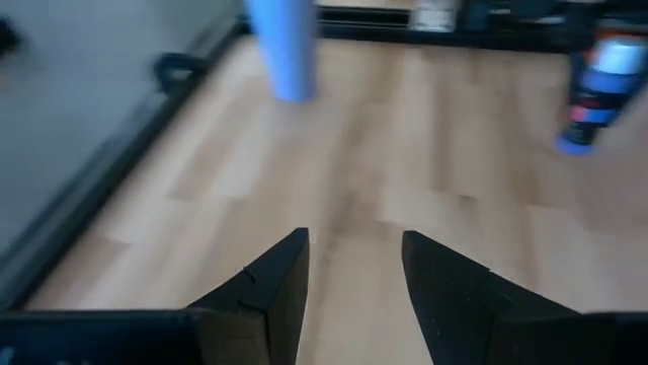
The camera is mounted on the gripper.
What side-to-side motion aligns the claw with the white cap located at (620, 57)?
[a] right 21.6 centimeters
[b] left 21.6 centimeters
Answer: [a]
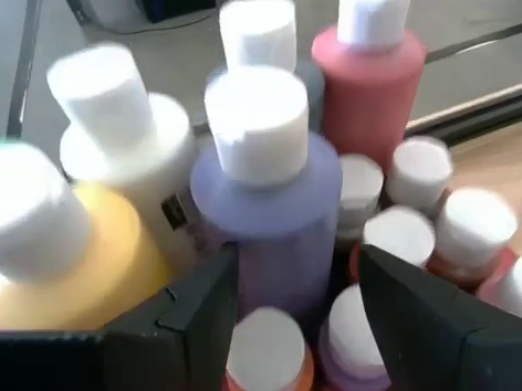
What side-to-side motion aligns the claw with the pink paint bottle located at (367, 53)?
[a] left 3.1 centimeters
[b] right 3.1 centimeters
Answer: [b]
